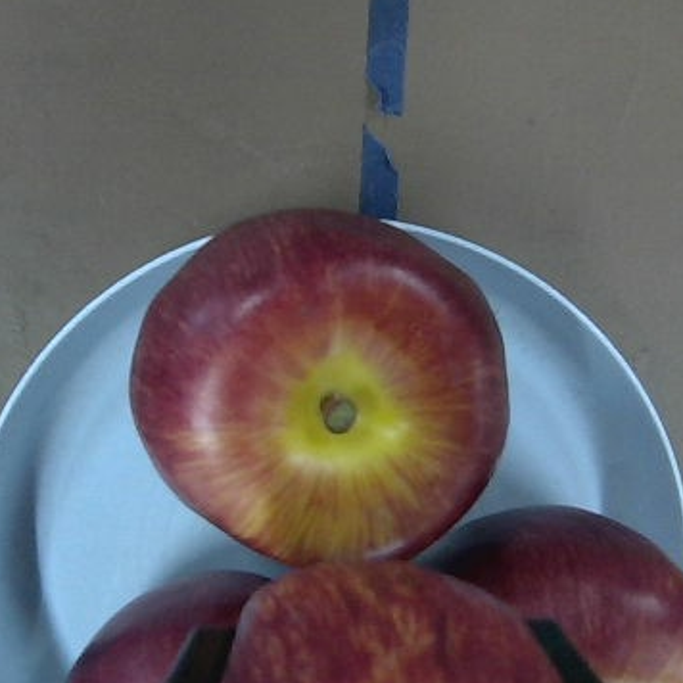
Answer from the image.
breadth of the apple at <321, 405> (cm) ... 7.4
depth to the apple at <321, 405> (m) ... 0.165
